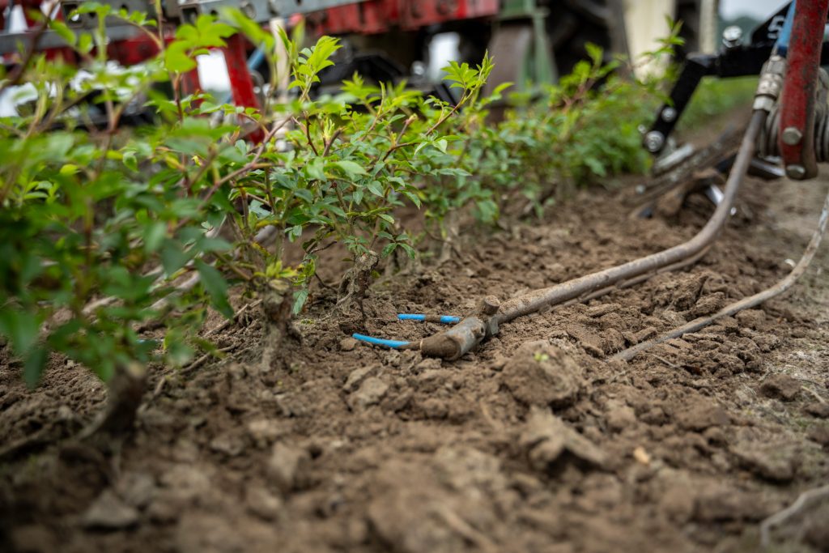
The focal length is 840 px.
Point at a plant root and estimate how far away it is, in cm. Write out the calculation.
Location: (117, 406)
Endpoints: (96, 444), (142, 365)
Span in the image = √((142 - 96)² + (444 - 365)²) = 91 px
True span ≈ 8.4 cm
Depth = focal length × true span / span in the image = 840 × 8.4 / 91 = 77.5 cm
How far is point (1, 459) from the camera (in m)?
0.79
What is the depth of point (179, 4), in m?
1.22
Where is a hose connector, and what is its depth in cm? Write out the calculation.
Location: (770, 82)
Endpoints: (762, 109), (780, 56)
Span in the image = √((780 - 762)² + (109 - 56)²) = 56 px
True span ≈ 8.6 cm
Depth = focal length × true span / span in the image = 840 × 8.6 / 56 = 129.0 cm
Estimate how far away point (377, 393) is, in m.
0.86
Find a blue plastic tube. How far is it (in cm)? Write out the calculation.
Location: (429, 318)
Endpoints: (397, 316), (460, 320)
Span in the image = √((460 - 397)² + (320 - 316)²) = 63 px
True span ≈ 7.5 cm
Depth = focal length × true span / span in the image = 840 × 7.5 / 63 = 100.0 cm
